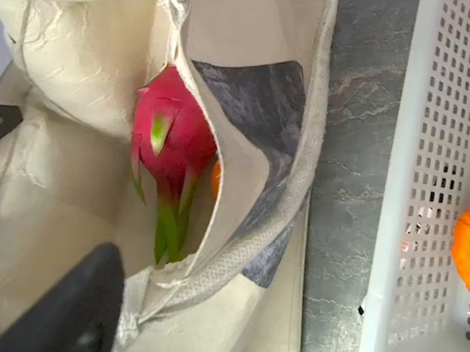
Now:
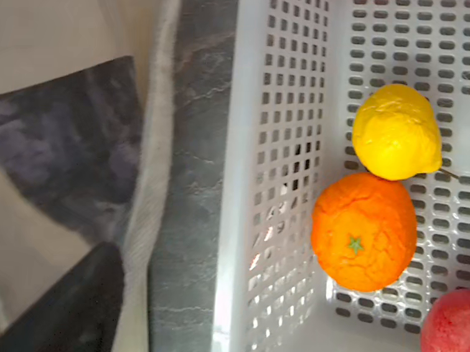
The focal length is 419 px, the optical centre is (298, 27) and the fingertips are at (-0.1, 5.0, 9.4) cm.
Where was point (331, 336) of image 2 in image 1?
out of view
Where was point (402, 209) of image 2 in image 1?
out of view
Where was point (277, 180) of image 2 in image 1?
[428, 186]
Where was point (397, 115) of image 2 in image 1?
out of view
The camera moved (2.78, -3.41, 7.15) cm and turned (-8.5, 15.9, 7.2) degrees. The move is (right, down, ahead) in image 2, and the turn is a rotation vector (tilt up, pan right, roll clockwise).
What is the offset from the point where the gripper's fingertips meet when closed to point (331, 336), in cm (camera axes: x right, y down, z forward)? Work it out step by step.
Match in image 1: out of view, so can't triangulate
Estimated depth ≈ 28.6 cm
Right of the camera ≈ 2.2 cm
Down from the camera ≈ 19.8 cm
Offset = (right, down, depth) − fingertips = (2.2, 19.8, 28.6) − (-0.1, 5.0, 9.4) = (2.3, 14.8, 19.2) cm
Between the fingers? no
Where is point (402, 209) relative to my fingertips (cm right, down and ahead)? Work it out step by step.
Match in image 1: out of view, so can't triangulate
Estimated depth ≈ 25.1 cm
Right of the camera ≈ 6.2 cm
Down from the camera ≈ 10.2 cm
Offset = (right, down, depth) − fingertips = (6.2, 10.2, 25.1) − (-0.1, 5.0, 9.4) = (6.3, 5.2, 15.7) cm
Between the fingers? no
